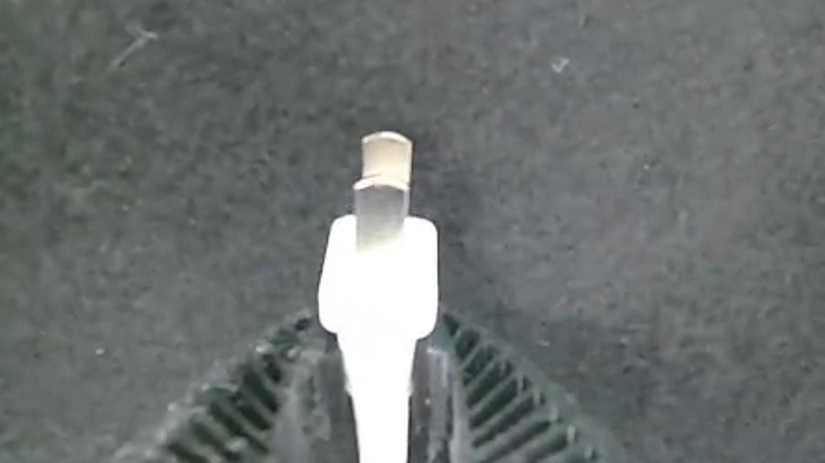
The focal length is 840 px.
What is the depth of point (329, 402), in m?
0.113
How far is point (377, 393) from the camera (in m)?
0.114
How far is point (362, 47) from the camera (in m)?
0.107
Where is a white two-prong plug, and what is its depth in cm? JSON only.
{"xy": [380, 291], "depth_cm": 10.7}
